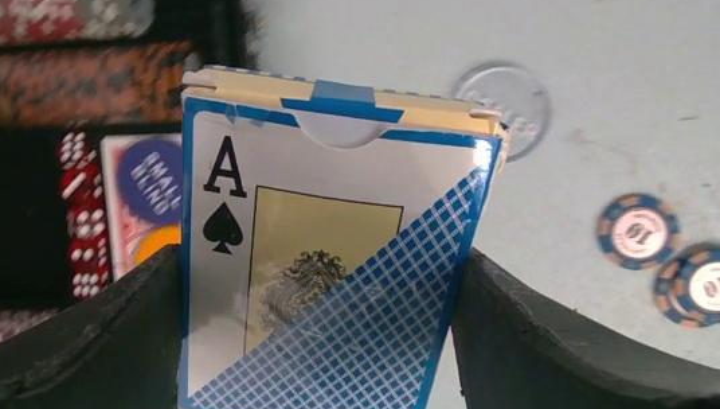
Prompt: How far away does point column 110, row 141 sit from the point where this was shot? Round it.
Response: 30 cm

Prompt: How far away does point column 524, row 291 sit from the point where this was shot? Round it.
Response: 11 cm

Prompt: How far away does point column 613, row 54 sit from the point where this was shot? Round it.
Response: 30 cm

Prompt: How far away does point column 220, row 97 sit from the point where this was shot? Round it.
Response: 11 cm

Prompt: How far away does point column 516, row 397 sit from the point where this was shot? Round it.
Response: 10 cm

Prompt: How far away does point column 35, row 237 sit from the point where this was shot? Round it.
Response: 32 cm

